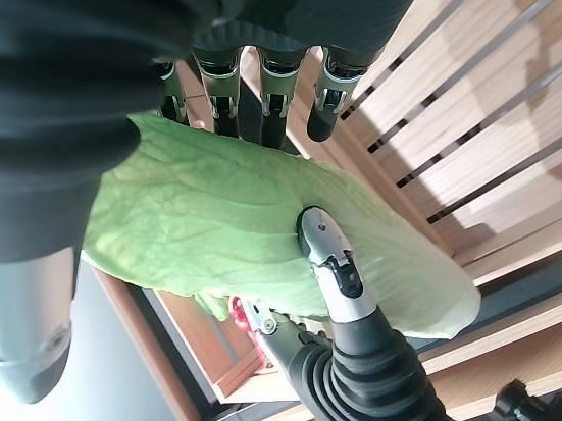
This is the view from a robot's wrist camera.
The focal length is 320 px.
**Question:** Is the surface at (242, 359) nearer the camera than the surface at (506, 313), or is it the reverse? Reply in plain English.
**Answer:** The surface at (506, 313) is closest.

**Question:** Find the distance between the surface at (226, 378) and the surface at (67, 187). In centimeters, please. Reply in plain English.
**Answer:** Around 72.7 cm.

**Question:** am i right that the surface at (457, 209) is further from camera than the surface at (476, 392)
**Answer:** yep

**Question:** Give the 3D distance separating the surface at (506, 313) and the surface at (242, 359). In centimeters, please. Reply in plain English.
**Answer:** Roughly 53.4 cm in a straight line.

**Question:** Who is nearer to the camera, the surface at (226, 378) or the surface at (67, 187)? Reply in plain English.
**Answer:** The surface at (67, 187) is closer to the camera.

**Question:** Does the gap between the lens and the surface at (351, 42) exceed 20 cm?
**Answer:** nope

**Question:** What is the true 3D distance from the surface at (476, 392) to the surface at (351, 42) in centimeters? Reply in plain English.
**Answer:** approx 42.9 cm

